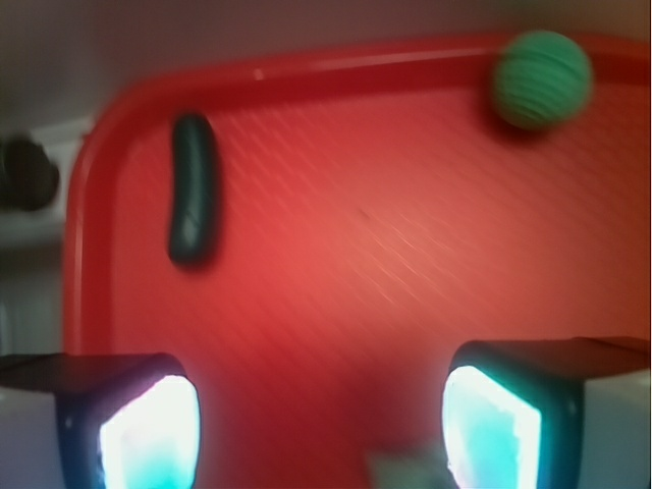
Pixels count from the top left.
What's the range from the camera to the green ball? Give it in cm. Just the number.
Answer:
12.9
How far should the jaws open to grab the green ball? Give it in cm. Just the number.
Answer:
4.2
